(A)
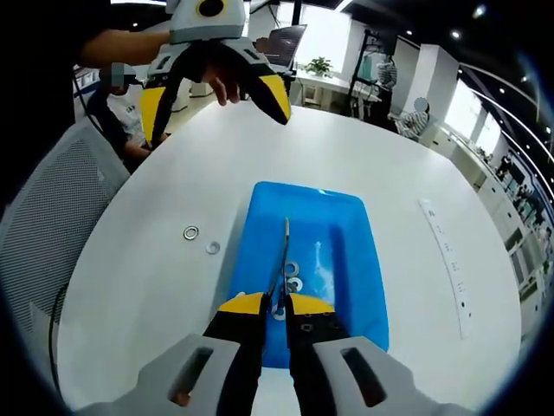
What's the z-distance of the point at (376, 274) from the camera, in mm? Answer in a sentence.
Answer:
In this image, the depth of the point at (376, 274) is roughly 134 mm.
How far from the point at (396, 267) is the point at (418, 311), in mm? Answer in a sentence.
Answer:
The distance separating the point at (418, 311) and the point at (396, 267) is roughly 72 mm.
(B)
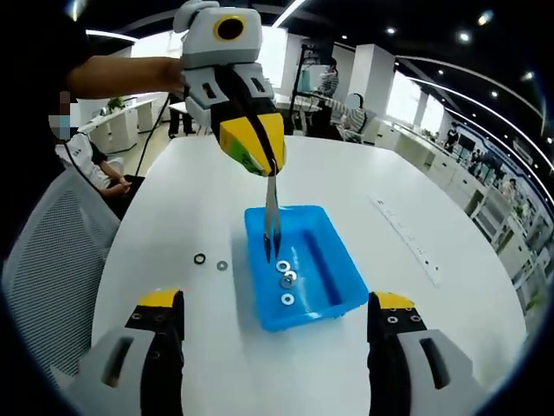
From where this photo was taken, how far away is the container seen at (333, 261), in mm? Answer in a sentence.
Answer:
Looking through the camera, the container seen at (333, 261) is about 241 mm away.
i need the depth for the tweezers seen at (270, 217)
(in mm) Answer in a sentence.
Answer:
The camera sees the tweezers seen at (270, 217) at a depth of 151 mm.
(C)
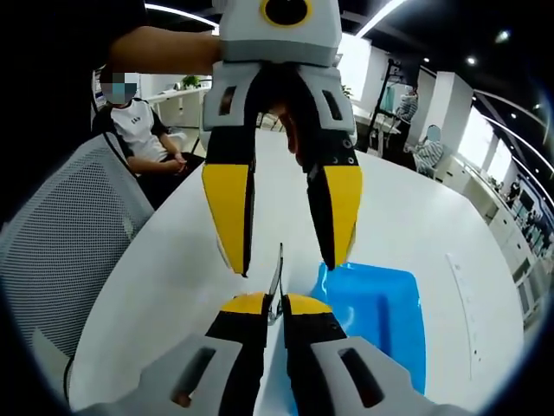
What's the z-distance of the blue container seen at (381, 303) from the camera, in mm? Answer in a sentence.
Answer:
The range from the camera to the blue container seen at (381, 303) is 183 mm.
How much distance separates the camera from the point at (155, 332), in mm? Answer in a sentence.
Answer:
The depth of the point at (155, 332) is 126 mm.
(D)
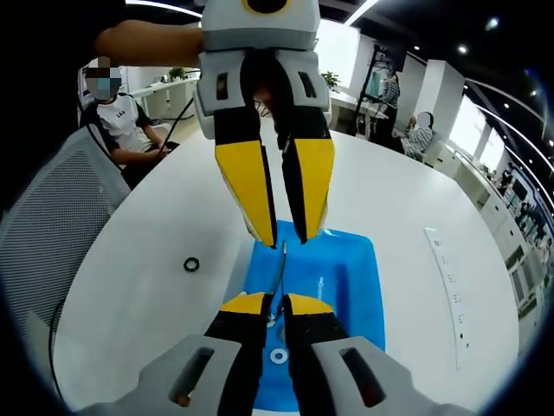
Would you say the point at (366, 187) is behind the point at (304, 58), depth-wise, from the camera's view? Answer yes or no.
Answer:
Yes.
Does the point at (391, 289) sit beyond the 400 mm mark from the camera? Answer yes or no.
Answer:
No.
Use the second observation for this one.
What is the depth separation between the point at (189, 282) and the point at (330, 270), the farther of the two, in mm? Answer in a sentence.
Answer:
Seen from the camera, the point at (330, 270) lies further off than the point at (189, 282) by about 33 mm.
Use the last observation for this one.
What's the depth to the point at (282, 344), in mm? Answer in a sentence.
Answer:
The point at (282, 344) is at a depth of 138 mm.
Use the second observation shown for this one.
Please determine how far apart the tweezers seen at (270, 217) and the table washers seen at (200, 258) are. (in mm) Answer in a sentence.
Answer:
The segment joining the tweezers seen at (270, 217) and the table washers seen at (200, 258) has a length of 154 mm.
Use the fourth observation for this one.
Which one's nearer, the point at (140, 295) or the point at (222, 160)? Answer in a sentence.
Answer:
Of the two, the point at (140, 295) and the point at (222, 160), the one nearest the camera is the point at (222, 160).
